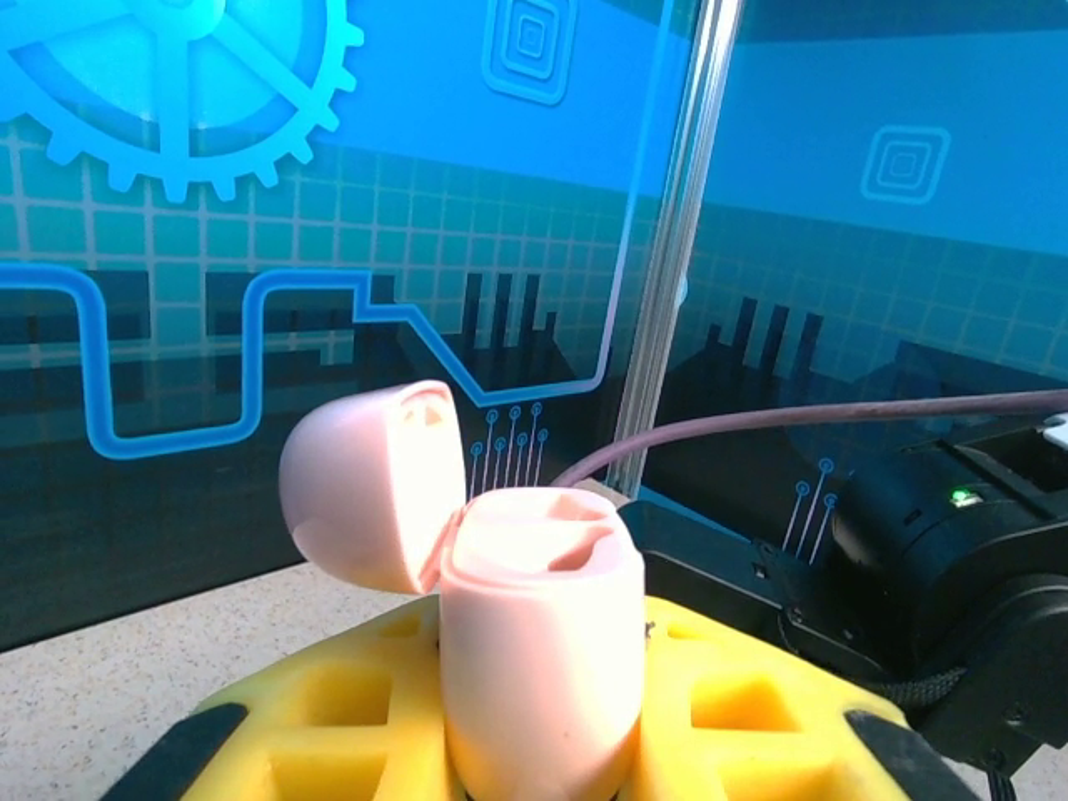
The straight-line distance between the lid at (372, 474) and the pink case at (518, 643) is 2.6 centimeters.
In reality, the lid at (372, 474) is 2.5 centimeters wide.
